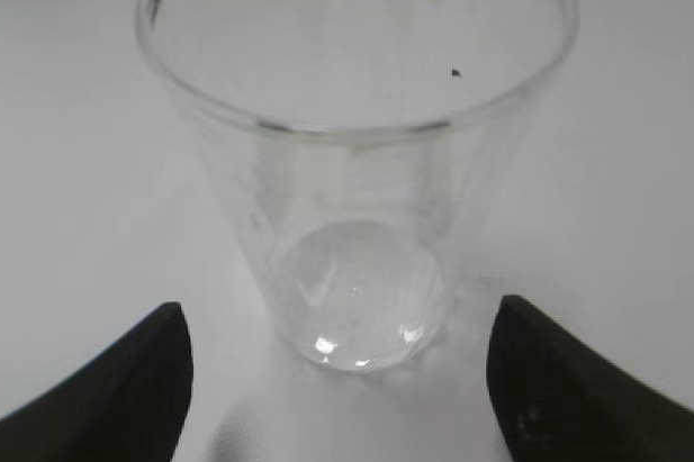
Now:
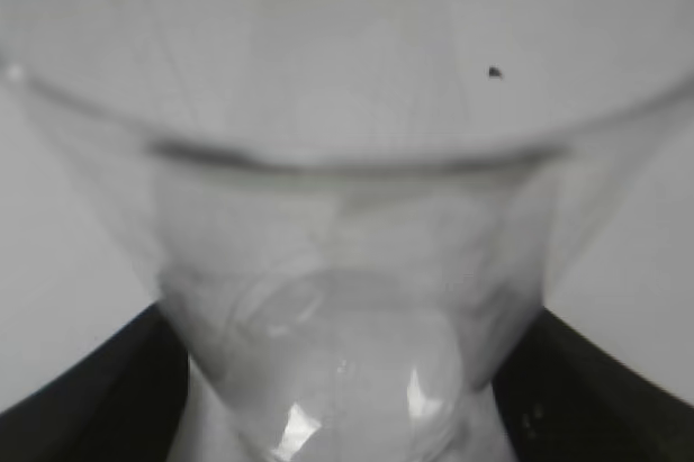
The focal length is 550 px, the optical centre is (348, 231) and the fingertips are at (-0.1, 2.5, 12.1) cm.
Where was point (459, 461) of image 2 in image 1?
[440, 353]
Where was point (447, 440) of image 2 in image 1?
[430, 337]
